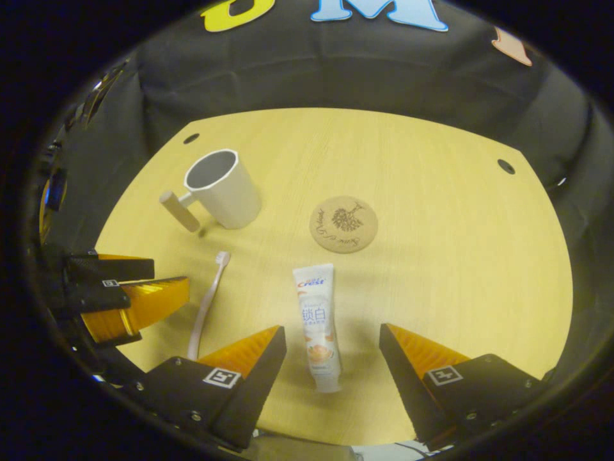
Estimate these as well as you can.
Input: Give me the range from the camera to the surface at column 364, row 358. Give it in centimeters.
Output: Close to 17.4 centimeters.
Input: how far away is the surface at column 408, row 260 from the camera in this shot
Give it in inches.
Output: The depth is 9.1 inches.
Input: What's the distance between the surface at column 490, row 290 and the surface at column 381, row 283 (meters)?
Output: Roughly 0.159 meters in a straight line.
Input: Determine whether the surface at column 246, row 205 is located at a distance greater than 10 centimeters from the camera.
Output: yes
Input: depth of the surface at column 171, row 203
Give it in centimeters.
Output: Approximately 20.6 centimeters.
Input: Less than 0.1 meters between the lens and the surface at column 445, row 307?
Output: no
